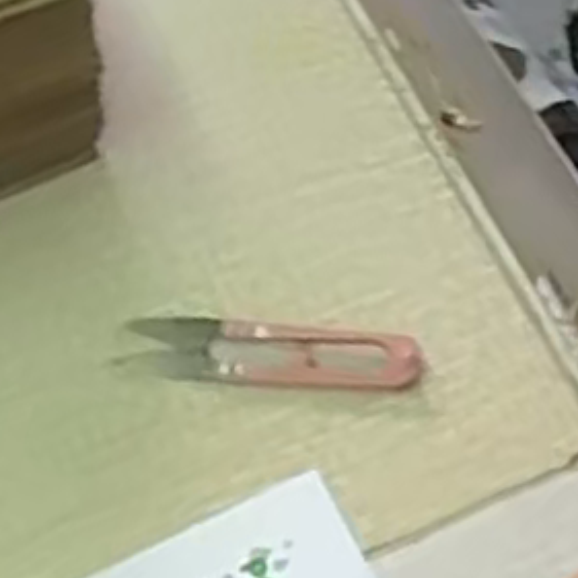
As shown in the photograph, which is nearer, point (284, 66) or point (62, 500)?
point (62, 500)

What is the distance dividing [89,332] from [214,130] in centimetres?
10.1

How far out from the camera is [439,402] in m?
0.474

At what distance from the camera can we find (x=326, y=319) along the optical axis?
1.598 ft

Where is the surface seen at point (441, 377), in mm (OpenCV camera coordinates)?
(54, 31, 480)

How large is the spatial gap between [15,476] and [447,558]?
0.143 metres

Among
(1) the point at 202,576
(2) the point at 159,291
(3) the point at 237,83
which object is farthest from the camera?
(3) the point at 237,83

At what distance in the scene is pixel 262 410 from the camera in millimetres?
468

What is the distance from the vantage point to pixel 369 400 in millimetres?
470

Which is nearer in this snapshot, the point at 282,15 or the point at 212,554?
the point at 212,554

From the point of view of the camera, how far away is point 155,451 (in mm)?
463

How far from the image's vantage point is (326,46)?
0.559m

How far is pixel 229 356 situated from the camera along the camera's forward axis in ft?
1.562

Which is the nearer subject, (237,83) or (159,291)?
(159,291)

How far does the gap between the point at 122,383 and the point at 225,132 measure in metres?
0.115

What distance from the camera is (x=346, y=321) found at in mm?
485

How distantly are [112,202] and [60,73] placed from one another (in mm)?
56

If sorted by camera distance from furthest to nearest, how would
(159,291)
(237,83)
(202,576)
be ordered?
(237,83) > (159,291) > (202,576)

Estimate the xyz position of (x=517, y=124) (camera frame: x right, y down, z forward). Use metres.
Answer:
(0.092, -0.066, 0.536)

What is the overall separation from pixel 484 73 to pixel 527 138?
35mm

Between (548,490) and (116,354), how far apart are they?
155 mm

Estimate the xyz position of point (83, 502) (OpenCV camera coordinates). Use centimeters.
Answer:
(-6.6, 6.8, 45.3)

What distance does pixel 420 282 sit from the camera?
0.498 metres
